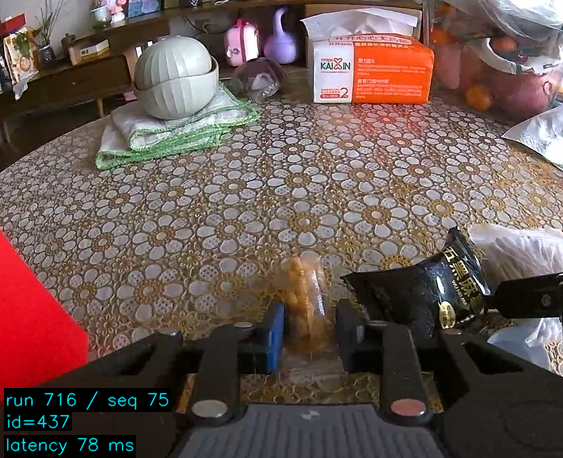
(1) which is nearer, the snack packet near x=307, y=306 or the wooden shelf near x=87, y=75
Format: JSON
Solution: {"estimate": "snack packet"}
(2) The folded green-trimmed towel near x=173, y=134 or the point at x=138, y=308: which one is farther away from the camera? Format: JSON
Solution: {"estimate": "folded green-trimmed towel near x=173, y=134"}
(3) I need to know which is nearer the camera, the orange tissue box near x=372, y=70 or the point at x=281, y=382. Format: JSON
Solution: {"estimate": "point at x=281, y=382"}
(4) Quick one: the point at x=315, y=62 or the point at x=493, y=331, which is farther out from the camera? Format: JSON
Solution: {"estimate": "point at x=315, y=62"}
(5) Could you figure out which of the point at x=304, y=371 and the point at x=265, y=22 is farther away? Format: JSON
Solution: {"estimate": "point at x=265, y=22"}
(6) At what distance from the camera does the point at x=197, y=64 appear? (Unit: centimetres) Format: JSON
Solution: {"estimate_cm": 30.2}
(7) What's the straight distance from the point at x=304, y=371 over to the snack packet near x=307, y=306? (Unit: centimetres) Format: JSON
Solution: {"estimate_cm": 3.2}
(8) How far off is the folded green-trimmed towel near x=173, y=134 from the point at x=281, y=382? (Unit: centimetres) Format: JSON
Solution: {"estimate_cm": 24.8}
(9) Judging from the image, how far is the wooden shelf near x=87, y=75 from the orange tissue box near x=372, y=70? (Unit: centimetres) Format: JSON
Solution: {"estimate_cm": 166.5}
